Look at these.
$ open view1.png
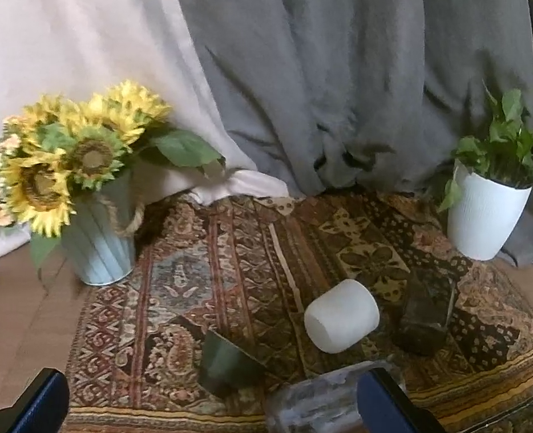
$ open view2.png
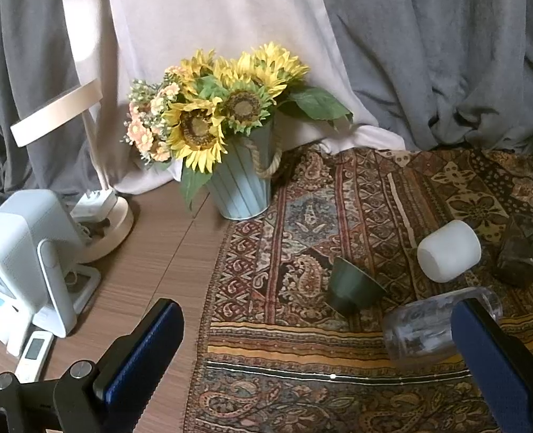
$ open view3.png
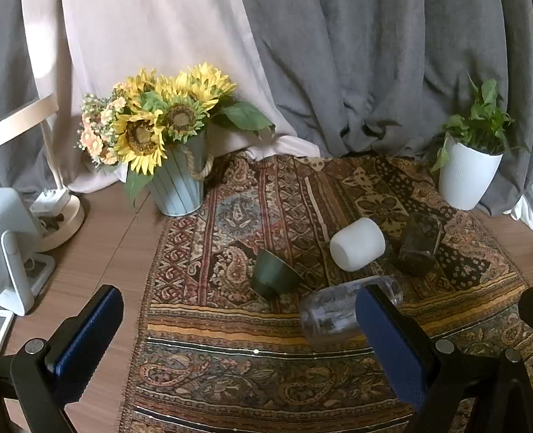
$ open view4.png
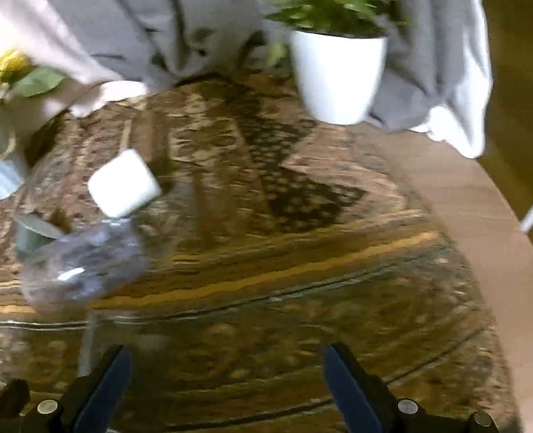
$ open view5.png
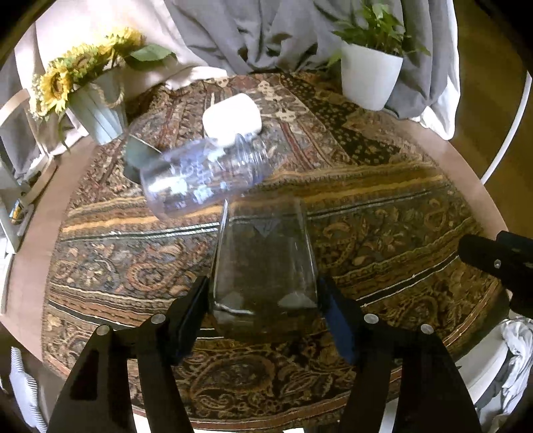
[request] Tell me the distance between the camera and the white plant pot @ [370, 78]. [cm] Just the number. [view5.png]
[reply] 29.5
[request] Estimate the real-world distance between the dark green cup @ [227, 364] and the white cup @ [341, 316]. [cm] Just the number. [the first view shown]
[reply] 13.0
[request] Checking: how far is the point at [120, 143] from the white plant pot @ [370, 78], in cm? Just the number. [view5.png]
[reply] 53.9
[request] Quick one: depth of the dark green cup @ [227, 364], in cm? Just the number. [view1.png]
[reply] 30.0
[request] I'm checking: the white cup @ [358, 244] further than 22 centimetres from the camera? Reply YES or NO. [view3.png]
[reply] YES
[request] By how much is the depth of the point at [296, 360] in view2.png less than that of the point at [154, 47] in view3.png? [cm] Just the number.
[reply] 10.3
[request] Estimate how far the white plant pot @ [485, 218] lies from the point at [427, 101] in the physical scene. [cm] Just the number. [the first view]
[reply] 23.3
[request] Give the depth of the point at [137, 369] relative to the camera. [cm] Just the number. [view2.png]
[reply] 8.0
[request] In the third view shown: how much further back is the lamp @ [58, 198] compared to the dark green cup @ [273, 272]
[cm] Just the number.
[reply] 15.0
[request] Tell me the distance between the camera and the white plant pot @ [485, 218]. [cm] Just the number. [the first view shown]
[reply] 47.0
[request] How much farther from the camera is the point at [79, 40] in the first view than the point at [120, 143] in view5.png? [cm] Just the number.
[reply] 7.7
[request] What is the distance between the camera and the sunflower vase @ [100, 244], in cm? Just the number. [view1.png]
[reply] 42.6
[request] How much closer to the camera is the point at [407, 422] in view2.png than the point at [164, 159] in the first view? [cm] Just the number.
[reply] 26.7
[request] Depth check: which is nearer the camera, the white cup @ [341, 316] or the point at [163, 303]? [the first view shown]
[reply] white cup @ [341, 316]
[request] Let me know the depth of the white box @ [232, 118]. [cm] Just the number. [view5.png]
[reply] 24.3
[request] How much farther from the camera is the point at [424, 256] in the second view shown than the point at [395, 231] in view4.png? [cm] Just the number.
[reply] 7.5
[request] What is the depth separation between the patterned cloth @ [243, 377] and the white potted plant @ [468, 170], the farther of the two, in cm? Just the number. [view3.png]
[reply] 15.7
